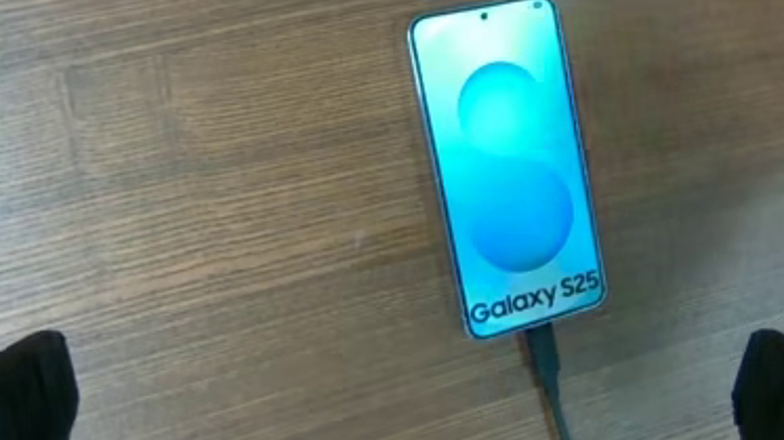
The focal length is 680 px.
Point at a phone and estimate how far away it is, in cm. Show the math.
Pixel: (486, 49)
Endpoints: (479, 5), (538, 324)
Size in the image = sqrt((538 - 479)^2 + (324 - 5)^2) = 324 px
Real size ≈ 14.6 cm
Distance from the camera = focal length * real size / size in the image = 680 * 14.6 / 324 = 30.6 cm
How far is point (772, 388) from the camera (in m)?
0.087
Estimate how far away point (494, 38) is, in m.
0.302
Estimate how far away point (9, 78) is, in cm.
26.0
